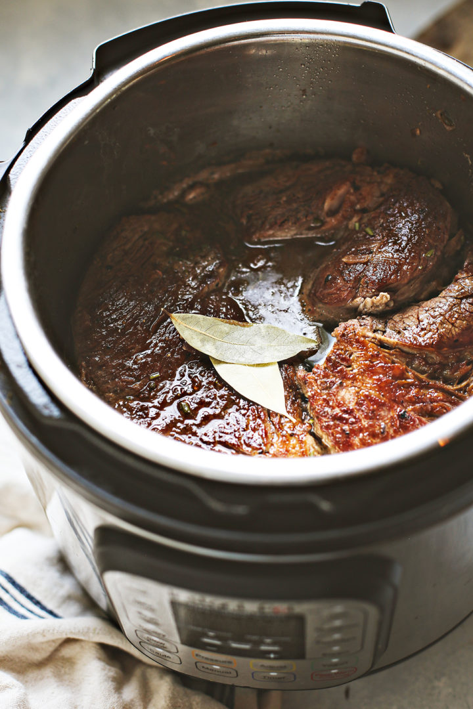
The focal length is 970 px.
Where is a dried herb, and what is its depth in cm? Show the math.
Pixel: (240, 339)
Edge pixels: (176, 328), (315, 351)
Apparent span = sqrt((315 - 176)^2 + (351 - 328)^2) = 141 px
Real span: about 8.0 cm
Distance from the camera = focal length * real span / apparent span = 970 * 8.0 / 141 = 55.0 cm
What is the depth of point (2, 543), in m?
0.608
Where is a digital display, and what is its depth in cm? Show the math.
Pixel: (241, 632)
Edge pixels: (176, 622), (305, 643)
Apparent span = sqrt((305 - 176)^2 + (643 - 622)^2) = 131 px
Real span: about 6.0 cm
Distance from the camera = focal length * real span / apparent span = 970 * 6.0 / 131 = 44.4 cm
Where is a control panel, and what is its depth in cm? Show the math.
Pixel: (246, 635)
Edge pixels: (116, 613), (374, 654)
Apparent span = sqrt((374 - 116)^2 + (654 - 613)^2) = 261 px
Real span: about 12.2 cm
Distance from the camera = focal length * real span / apparent span = 970 * 12.2 / 261 = 45.3 cm
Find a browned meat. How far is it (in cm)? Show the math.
Pixel: (157, 348)
Edge pixels: (104, 244), (248, 452)
Apparent span = sqrt((248 - 104)^2 + (452 - 244)^2) = 253 px
Real span: about 14.7 cm
Distance from the camera = focal length * real span / apparent span = 970 * 14.7 / 253 = 56.4 cm
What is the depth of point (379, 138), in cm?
62.9
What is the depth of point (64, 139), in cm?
51.8
